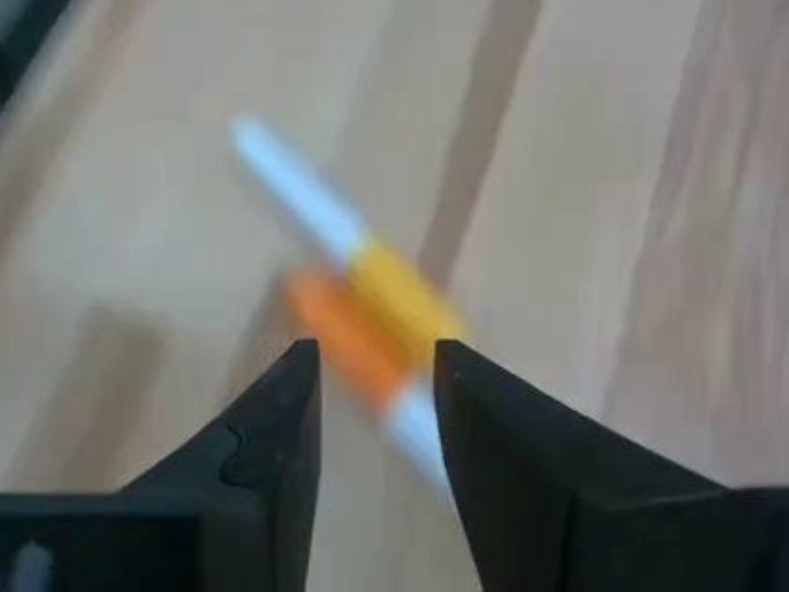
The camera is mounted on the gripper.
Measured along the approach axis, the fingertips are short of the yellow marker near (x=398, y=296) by 0.042 m.
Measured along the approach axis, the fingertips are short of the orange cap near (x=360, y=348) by 0.035 m.
